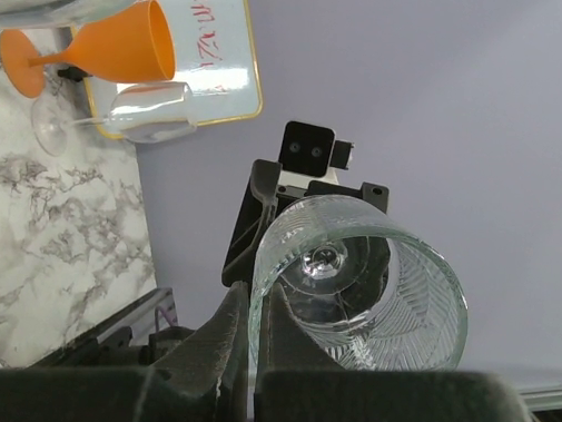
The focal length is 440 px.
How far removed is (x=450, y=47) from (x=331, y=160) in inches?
22.24

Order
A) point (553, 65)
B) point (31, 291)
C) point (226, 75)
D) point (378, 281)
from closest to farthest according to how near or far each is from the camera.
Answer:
point (378, 281) < point (31, 291) < point (226, 75) < point (553, 65)

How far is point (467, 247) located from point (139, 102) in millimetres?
631

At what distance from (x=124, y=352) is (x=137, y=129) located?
0.286 meters

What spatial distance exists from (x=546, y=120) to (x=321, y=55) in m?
0.422

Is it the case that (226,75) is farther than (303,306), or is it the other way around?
(226,75)

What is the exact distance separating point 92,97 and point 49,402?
63.8 cm

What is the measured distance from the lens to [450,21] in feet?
2.588

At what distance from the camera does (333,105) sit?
822mm

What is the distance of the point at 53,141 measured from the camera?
1.759 feet

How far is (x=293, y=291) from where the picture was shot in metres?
0.201

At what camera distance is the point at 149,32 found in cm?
45.1

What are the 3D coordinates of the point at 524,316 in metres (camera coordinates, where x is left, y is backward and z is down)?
(-0.464, -0.817, 0.201)

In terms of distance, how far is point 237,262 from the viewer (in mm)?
254

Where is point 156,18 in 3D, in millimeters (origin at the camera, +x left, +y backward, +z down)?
(141, -503, -218)

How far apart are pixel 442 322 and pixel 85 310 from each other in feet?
1.681

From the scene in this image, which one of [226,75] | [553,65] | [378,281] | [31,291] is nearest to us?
[378,281]

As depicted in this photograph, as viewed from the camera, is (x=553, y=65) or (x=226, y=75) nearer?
(x=226, y=75)

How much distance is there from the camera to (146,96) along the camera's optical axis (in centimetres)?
50.0

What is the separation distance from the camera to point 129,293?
2.296 ft

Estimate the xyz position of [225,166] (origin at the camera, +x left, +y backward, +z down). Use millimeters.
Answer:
(108, -850, -85)

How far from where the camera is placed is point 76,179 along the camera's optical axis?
58.2 centimetres
